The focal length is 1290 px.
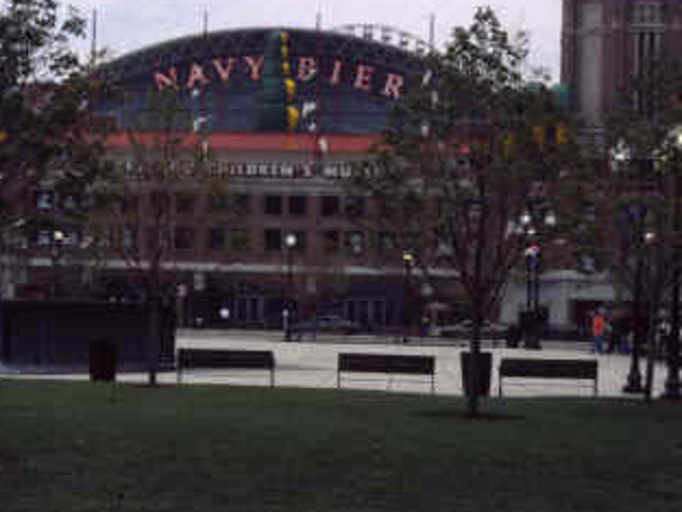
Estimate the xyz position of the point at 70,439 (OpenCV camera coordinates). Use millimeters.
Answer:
(-3300, 2236, 15538)

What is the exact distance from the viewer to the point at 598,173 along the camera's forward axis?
2990cm

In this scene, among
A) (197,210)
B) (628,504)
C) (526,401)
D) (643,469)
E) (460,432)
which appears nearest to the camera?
(628,504)

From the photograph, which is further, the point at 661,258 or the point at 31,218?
the point at 661,258

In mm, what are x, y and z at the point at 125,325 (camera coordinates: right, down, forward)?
(-5681, 1836, 33665)

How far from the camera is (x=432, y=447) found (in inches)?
627

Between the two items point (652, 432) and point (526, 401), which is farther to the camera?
point (526, 401)

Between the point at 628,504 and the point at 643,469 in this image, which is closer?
the point at 628,504

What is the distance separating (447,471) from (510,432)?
483cm

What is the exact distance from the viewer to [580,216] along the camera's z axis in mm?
22480

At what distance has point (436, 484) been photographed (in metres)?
12.7

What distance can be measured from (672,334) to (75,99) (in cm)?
1616

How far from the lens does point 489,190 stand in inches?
826

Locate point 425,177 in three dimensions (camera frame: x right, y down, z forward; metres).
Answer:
(1.38, -1.28, 21.33)

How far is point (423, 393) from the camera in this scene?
91.6 ft

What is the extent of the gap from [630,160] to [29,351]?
15180 mm

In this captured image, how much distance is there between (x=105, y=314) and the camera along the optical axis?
3333 cm

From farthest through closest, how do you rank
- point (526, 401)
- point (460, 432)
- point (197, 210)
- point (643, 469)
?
point (197, 210) → point (526, 401) → point (460, 432) → point (643, 469)

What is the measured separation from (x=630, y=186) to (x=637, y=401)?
6.36 meters

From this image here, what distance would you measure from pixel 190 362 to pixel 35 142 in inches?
615

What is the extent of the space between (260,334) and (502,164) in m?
52.6

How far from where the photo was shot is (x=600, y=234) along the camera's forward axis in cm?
2967

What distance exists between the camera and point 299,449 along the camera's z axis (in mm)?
15151
